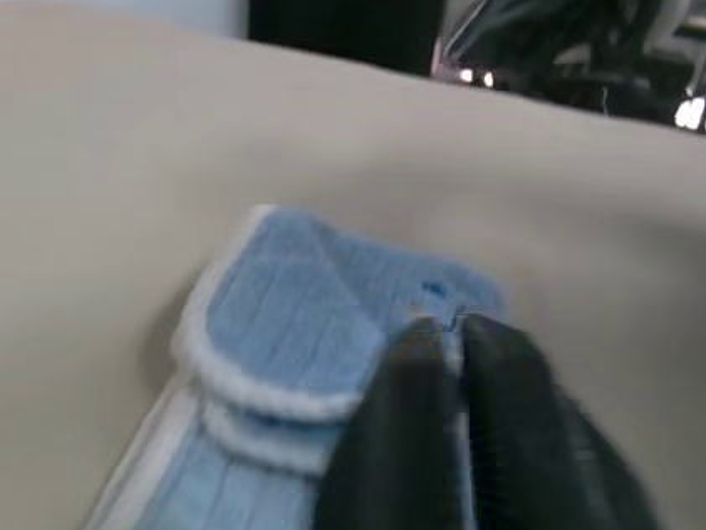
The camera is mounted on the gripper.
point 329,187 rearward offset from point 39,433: 18.7cm
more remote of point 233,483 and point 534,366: point 233,483
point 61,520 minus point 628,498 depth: 12.8cm
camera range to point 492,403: 7.0cm
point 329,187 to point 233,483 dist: 24.5cm
